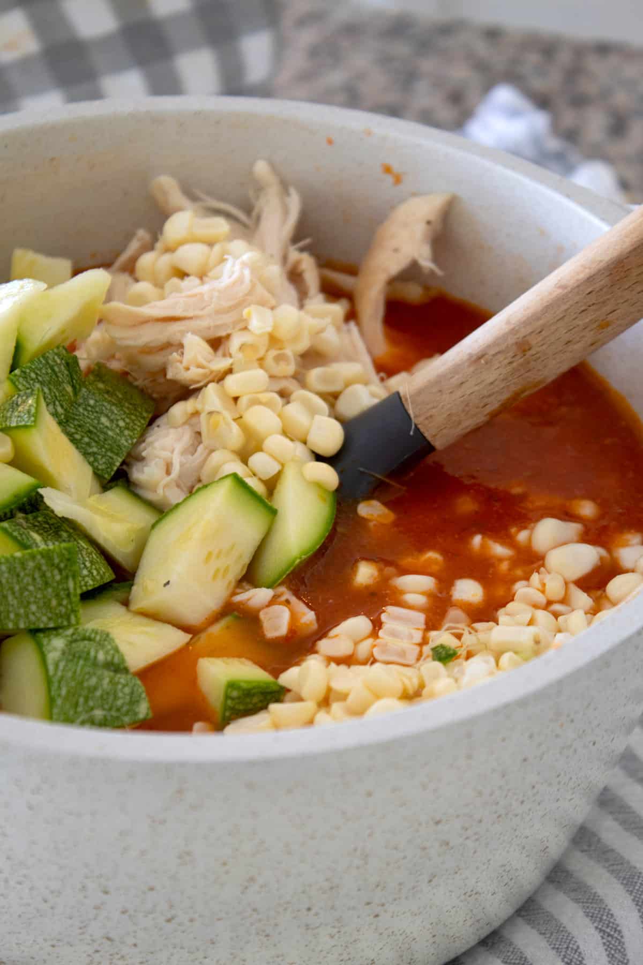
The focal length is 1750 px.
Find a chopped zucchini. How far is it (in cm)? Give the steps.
Position in the image: (201, 552)
Edge pixels: (148, 616), (251, 488)
Size in the image = √((251 - 148)² + (616 - 488)²) = 164 px
Physical size ≈ 3.6 cm
Depth = focal length × physical size / size in the image = 1750 × 3.6 / 164 = 38.4 cm
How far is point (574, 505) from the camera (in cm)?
41.9
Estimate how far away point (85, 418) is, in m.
0.405
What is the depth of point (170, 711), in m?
0.370
